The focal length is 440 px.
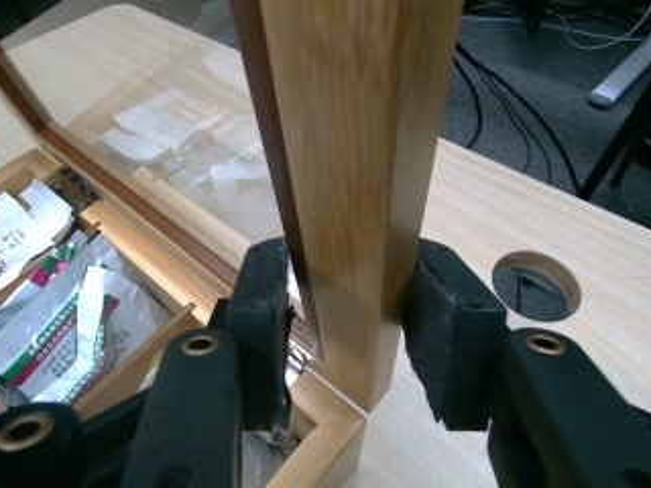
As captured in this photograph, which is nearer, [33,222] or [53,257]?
[53,257]

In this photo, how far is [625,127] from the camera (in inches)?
29.43

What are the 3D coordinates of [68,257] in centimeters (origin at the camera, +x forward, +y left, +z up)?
(19.2, 11.5, -0.6)

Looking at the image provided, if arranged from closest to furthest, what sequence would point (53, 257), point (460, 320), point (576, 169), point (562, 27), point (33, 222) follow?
point (460, 320)
point (53, 257)
point (33, 222)
point (576, 169)
point (562, 27)

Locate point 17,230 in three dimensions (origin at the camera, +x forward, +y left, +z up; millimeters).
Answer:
(212, 154, 7)

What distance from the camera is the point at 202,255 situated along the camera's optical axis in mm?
182

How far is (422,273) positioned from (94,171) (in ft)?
0.626

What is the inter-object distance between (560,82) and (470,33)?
0.402 m

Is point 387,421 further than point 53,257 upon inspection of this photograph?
Yes

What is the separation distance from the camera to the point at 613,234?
0.958ft

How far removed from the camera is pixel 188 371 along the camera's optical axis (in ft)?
0.204

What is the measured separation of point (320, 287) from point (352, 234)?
0.022 metres

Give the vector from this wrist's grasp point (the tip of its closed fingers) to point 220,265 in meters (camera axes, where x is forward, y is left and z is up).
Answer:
(0.067, 0.047, -0.002)

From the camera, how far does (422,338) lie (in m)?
0.088

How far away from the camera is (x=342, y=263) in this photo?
0.271 ft

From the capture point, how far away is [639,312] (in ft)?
0.844

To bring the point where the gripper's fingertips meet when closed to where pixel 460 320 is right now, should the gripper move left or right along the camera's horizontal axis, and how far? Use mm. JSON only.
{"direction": "right", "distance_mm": 18}

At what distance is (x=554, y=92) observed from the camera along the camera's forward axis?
1448 mm

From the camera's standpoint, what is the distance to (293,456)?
0.142 meters

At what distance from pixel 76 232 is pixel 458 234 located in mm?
223

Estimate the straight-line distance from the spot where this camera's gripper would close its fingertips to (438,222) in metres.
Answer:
0.202

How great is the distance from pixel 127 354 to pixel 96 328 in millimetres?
20

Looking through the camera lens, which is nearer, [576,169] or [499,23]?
[576,169]

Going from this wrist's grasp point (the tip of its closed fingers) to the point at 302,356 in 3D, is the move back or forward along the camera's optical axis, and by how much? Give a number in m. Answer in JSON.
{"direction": "forward", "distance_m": 0.047}

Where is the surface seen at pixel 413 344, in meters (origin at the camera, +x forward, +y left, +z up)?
(0.092, -0.018, -0.021)

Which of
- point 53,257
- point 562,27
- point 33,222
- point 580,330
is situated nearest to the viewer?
point 53,257

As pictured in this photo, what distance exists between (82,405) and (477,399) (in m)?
0.137
